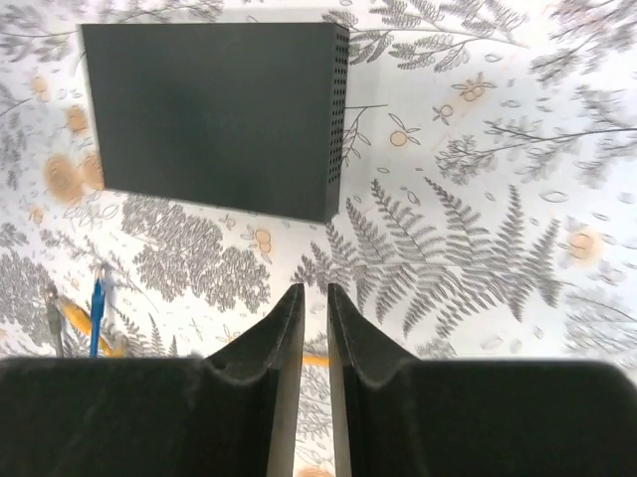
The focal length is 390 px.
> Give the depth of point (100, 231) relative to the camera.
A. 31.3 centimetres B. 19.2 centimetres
A. 31.3 centimetres
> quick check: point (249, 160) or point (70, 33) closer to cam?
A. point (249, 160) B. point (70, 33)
A. point (249, 160)
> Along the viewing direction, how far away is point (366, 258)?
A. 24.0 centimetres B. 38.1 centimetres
A. 24.0 centimetres
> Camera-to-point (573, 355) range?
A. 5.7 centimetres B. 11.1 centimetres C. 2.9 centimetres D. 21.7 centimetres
D. 21.7 centimetres
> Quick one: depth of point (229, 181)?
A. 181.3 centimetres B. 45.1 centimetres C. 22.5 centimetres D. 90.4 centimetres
C. 22.5 centimetres
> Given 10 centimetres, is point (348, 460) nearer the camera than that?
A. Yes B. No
A. Yes
